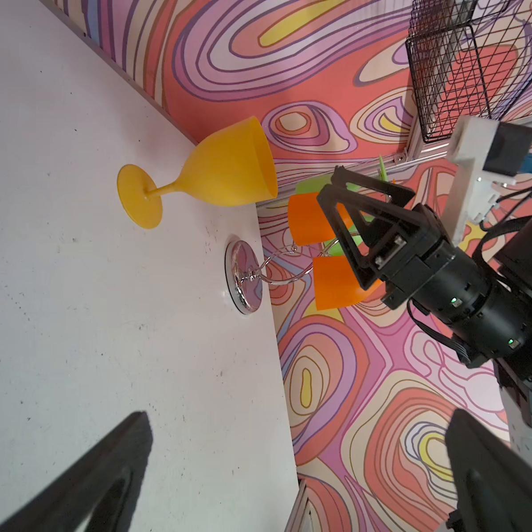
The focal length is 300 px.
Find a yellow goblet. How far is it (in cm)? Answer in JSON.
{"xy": [227, 174], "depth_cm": 31.1}
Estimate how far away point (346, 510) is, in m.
0.748
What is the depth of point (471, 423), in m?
0.084
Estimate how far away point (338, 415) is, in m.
0.779
